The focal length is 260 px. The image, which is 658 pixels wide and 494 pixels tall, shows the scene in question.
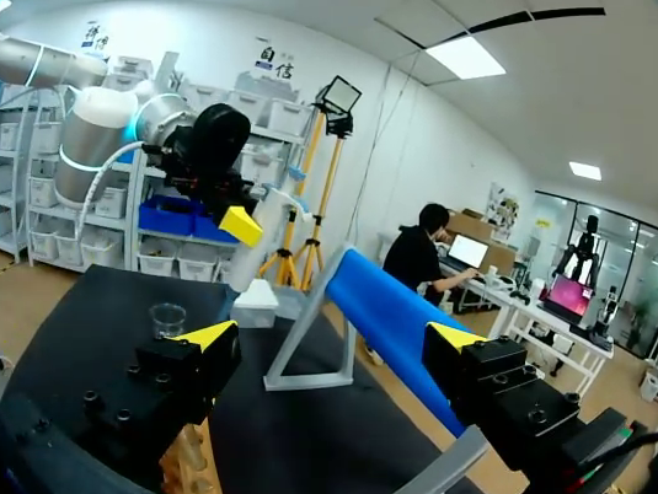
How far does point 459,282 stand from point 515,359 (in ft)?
5.682

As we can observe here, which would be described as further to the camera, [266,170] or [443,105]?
[443,105]

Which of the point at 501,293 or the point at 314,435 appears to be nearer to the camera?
the point at 314,435

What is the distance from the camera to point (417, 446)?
30.5 cm

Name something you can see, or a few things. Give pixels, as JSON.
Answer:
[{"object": "beaker", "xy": [166, 316]}]

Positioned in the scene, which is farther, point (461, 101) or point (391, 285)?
point (461, 101)

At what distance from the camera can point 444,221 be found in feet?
5.501

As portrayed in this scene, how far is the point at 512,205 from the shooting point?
4.021 m

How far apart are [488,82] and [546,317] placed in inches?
92.56

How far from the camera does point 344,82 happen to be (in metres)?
1.480

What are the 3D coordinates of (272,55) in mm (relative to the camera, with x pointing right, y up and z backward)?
(-534, 1752, -1879)

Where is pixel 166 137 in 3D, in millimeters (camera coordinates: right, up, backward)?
(-209, 138, -263)

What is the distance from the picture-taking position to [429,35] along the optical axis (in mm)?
1552

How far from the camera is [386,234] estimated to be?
253.2 centimetres

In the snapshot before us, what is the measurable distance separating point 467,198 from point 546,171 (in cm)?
242.7

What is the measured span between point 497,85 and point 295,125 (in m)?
2.191

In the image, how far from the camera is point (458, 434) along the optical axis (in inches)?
5.15

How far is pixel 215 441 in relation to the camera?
0.253 meters
